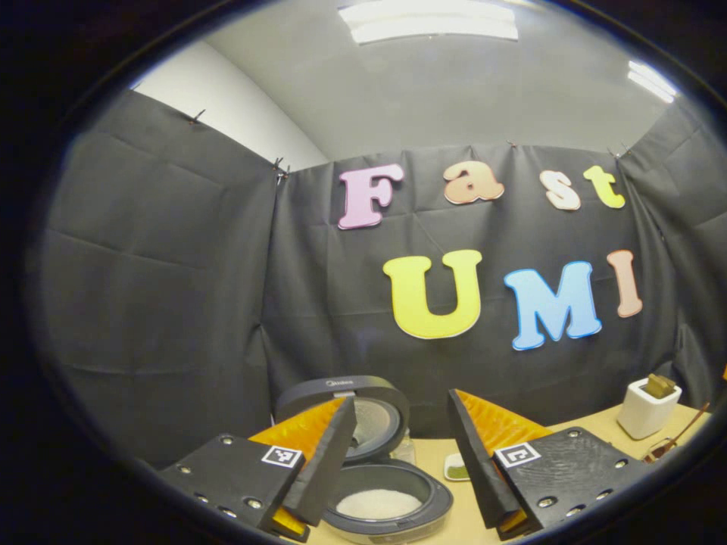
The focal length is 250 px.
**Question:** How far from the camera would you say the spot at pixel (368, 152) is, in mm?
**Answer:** 2642 millimeters

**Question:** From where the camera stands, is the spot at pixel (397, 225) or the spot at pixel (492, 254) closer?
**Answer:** the spot at pixel (492, 254)

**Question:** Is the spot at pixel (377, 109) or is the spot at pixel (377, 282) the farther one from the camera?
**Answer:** the spot at pixel (377, 109)

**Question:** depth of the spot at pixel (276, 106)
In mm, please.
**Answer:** 1835 millimeters

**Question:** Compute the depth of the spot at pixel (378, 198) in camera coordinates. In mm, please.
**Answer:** 1034 millimeters

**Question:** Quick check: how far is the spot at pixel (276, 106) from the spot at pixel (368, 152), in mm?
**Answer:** 1320 millimeters

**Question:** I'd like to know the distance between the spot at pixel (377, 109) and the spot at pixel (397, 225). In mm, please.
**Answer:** 1942 millimeters

